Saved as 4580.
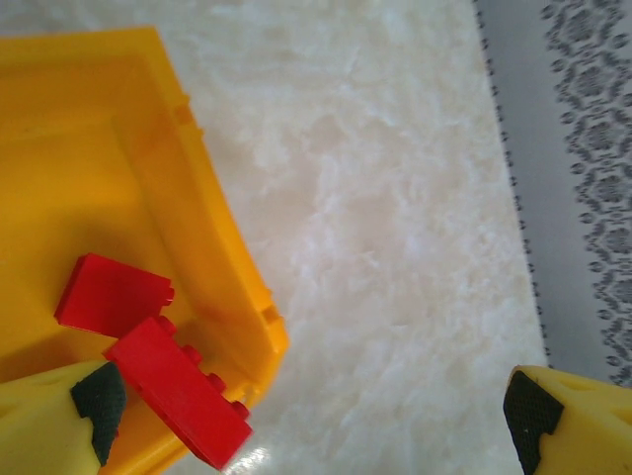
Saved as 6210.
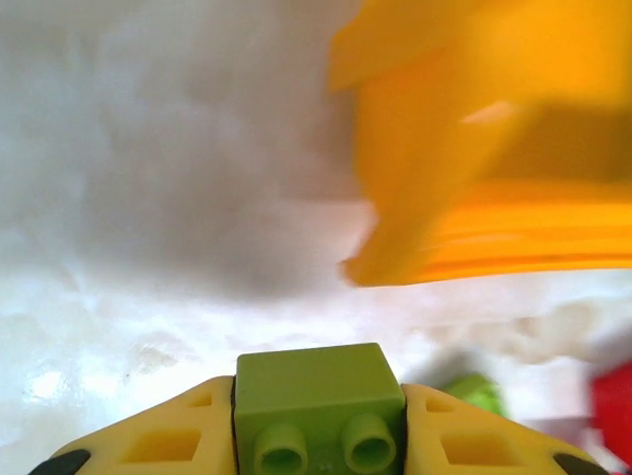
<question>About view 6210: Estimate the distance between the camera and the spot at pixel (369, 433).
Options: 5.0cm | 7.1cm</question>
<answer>7.1cm</answer>
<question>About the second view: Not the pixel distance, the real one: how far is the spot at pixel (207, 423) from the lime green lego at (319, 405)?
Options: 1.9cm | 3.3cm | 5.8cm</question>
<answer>1.9cm</answer>
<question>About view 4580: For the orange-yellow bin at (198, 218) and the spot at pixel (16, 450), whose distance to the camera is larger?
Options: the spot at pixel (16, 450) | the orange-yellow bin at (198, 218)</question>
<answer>the orange-yellow bin at (198, 218)</answer>
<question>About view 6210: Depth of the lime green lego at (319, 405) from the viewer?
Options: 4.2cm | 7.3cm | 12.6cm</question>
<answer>7.3cm</answer>
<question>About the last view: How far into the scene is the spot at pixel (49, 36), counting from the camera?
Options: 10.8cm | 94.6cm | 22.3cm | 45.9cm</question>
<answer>10.8cm</answer>
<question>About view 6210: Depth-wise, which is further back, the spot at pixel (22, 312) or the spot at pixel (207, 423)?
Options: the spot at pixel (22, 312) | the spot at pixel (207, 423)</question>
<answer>the spot at pixel (22, 312)</answer>
